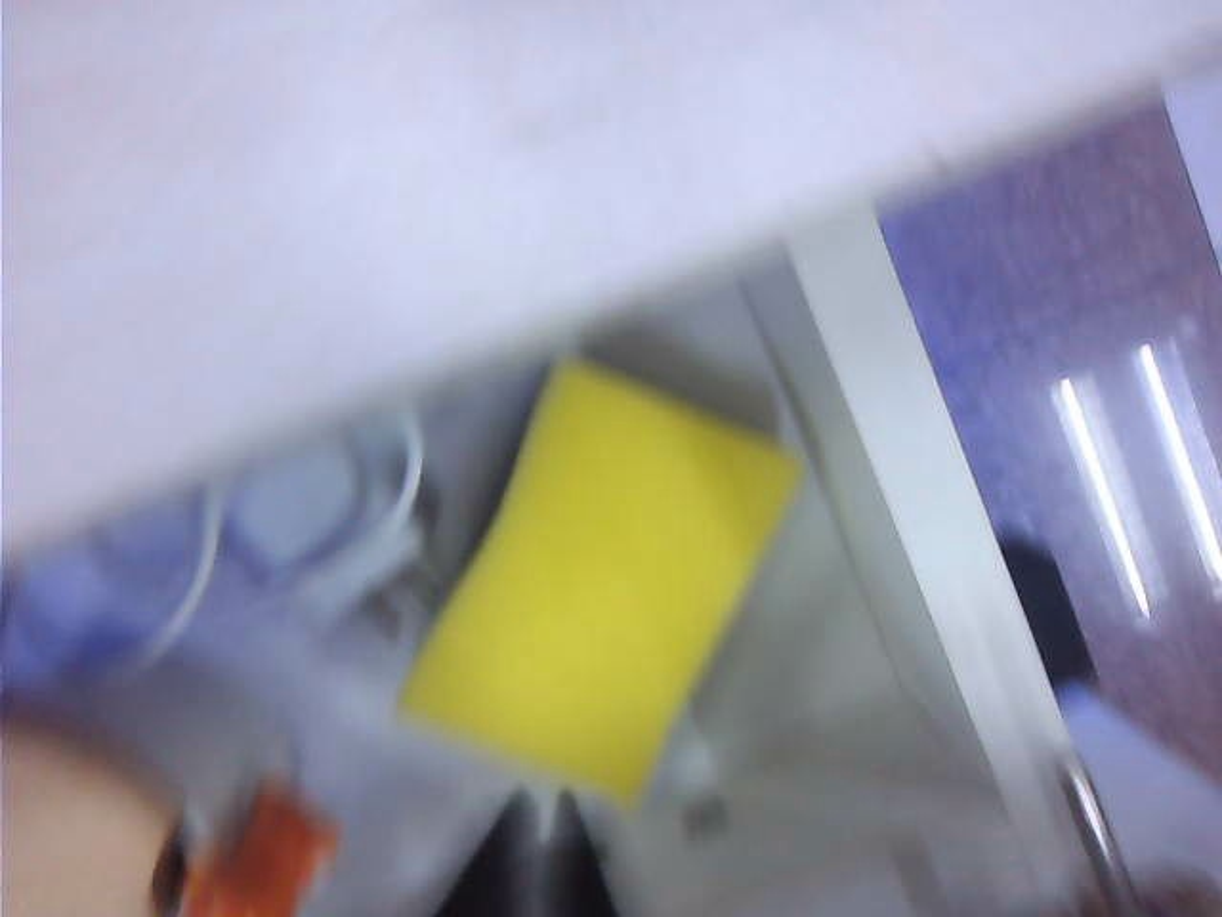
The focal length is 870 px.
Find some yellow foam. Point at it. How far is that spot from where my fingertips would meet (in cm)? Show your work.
Where the fingertips would meet: pixel (540, 794), depth ≈ 9.6 cm
Yellow foam: pixel (579, 629), depth ≈ 21.3 cm
Forward = object depth - fingertip depth = 21.3 - 9.6 = 11.7 cm
Right of the fingertips ≈ -0.2 cm
Down from the fingertips ≈ 0.5 cm
Total distance = √(forward² + right² + down²) = √(11.7² + (-0.2)² + 0.5²) = 11.7 cm
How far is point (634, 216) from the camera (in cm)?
7.2
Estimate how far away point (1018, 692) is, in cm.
18.9
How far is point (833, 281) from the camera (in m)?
0.176
